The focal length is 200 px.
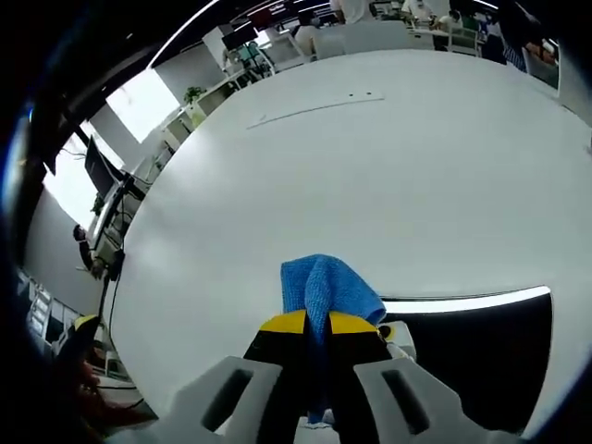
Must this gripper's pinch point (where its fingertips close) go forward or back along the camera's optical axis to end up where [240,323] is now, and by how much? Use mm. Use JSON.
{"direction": "forward", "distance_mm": 26}

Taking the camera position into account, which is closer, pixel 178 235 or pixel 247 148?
pixel 178 235

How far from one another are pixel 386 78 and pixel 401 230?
0.389 meters

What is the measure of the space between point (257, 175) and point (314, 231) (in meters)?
0.130

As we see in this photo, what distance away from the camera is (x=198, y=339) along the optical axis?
0.157 metres

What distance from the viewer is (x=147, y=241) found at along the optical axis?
0.302 metres

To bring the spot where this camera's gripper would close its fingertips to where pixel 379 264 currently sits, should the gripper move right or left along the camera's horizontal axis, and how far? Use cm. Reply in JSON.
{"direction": "right", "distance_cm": 4.6}

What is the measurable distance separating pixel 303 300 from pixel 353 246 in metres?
0.066

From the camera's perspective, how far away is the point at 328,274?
116mm

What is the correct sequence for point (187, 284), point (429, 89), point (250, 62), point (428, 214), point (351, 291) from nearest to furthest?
point (351, 291) < point (428, 214) < point (187, 284) < point (429, 89) < point (250, 62)

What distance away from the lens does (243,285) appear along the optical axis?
173 millimetres

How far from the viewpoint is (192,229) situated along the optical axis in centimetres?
24.8

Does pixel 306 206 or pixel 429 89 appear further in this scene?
pixel 429 89

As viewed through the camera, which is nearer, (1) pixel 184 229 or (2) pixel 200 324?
(2) pixel 200 324

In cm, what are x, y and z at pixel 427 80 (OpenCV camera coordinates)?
(26.4, -31.5, 27.0)

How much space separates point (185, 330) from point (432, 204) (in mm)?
287

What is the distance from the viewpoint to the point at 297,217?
0.631ft

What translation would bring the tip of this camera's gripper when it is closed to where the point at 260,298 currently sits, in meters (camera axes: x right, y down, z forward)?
(-0.052, 0.009, 0.033)

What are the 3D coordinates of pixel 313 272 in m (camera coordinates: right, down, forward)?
(0.004, 0.028, 0.117)

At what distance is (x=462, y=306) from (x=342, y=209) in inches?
5.31

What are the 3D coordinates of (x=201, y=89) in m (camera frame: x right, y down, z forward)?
(-2.848, -3.717, 3.749)

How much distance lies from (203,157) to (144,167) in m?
5.199

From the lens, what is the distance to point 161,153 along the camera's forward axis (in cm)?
398.5

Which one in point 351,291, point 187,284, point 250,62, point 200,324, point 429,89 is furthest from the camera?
point 250,62

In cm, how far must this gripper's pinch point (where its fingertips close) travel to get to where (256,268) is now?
7.8

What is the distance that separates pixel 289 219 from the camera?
0.195 metres

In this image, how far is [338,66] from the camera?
471mm
